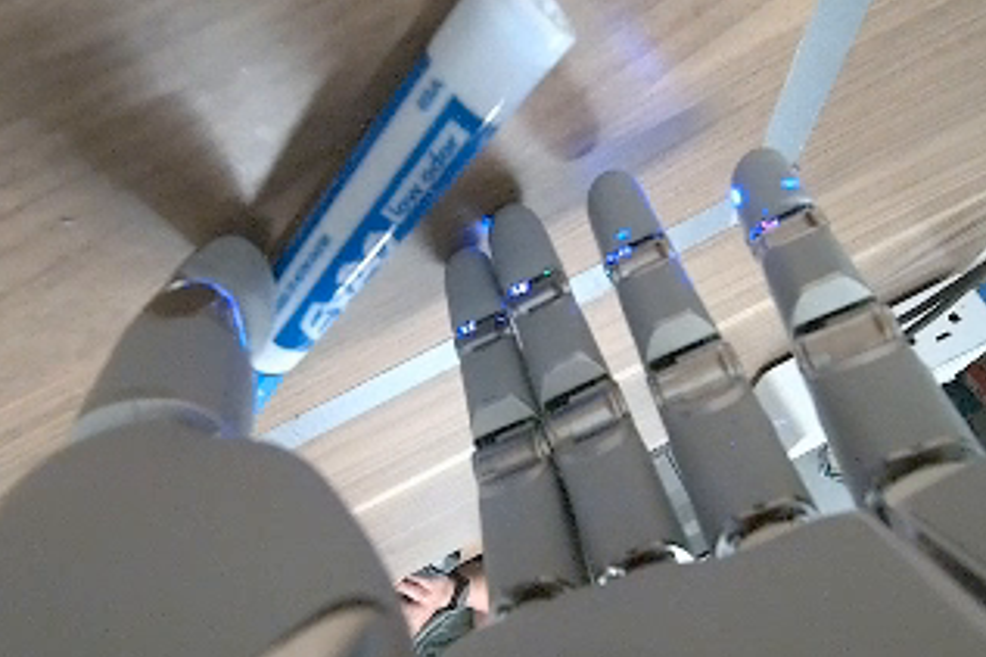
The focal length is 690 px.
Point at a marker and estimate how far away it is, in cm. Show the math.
Location: (502, 42)
Edges: (353, 152), (424, 213)
Apparent size = √((424 − 353)² + (213 − 152)²) = 94 px
Physical size ≈ 1.7 cm
Distance = focal length × physical size ÷ apparent size = 690 × 1.7 ÷ 94 = 12.5 cm
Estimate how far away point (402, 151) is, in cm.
12.7
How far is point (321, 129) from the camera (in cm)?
13.0
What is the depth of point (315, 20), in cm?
11.2
